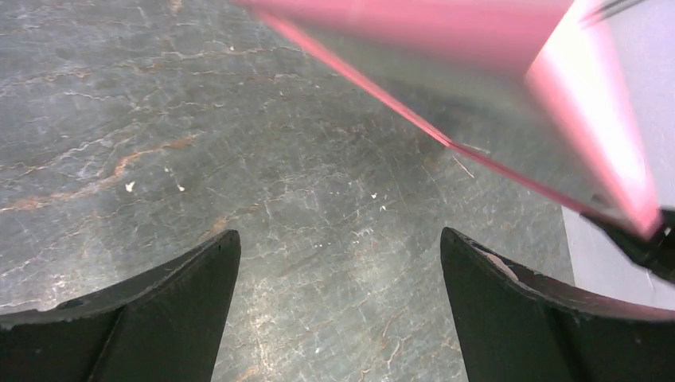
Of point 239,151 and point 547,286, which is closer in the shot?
point 547,286

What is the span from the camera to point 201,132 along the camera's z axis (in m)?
0.390

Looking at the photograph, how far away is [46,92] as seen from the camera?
1.037ft

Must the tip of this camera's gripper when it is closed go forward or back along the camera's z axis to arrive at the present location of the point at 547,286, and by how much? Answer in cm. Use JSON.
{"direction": "back", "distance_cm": 6.5}

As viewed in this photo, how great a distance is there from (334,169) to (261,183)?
0.355ft

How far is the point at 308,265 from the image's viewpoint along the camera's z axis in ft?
1.451

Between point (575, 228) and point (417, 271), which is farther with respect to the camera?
point (575, 228)

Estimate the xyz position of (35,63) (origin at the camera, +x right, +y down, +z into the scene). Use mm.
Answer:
(-283, -119, 314)

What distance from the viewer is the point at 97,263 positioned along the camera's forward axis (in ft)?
1.049

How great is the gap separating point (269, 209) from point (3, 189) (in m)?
0.240

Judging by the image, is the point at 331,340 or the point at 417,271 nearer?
the point at 331,340

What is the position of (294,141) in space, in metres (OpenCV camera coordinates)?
(-0.063, -0.067, 0.454)

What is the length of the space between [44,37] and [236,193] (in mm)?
230

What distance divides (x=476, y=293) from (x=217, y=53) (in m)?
0.413

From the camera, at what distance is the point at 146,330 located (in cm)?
7.8

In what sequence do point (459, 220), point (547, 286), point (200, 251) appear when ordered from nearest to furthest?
point (547, 286)
point (200, 251)
point (459, 220)

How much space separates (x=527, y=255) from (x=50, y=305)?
0.788 meters

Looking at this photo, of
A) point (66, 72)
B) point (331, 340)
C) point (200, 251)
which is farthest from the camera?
point (331, 340)

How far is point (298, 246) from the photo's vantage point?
1.438 feet

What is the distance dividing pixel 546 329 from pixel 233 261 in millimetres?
111

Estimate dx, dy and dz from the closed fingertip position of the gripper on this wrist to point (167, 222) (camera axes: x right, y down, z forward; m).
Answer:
(-0.181, 0.013, 0.209)

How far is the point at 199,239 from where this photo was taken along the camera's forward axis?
373mm

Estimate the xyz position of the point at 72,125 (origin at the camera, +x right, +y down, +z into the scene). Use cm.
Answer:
(-25.7, -6.3, 32.3)

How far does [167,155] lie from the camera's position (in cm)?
36.7

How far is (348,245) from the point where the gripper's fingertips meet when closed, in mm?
335

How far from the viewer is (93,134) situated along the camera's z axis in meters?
0.332

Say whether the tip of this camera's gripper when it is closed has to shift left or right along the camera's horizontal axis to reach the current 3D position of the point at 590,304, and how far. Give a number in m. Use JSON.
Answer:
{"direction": "right", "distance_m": 0.053}
